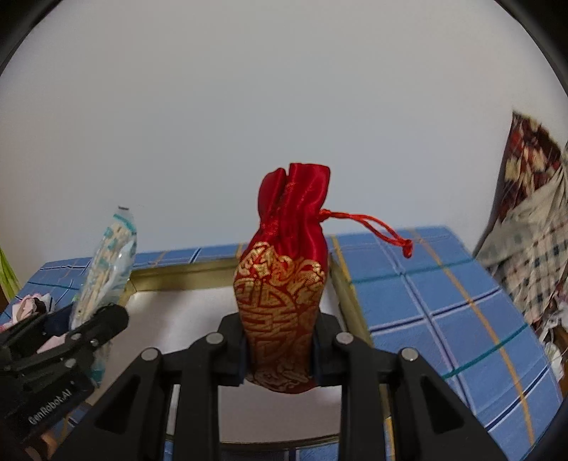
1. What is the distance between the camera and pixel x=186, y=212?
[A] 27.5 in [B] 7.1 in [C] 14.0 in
[C] 14.0 in
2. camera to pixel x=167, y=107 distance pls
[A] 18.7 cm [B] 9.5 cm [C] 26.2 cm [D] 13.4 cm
[C] 26.2 cm
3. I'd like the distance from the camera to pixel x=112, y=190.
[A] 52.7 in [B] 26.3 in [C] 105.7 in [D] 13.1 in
[D] 13.1 in
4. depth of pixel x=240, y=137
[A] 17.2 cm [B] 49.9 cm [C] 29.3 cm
[C] 29.3 cm
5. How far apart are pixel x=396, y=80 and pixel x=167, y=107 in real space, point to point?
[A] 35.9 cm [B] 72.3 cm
[A] 35.9 cm
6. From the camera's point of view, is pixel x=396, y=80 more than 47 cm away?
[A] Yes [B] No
[B] No
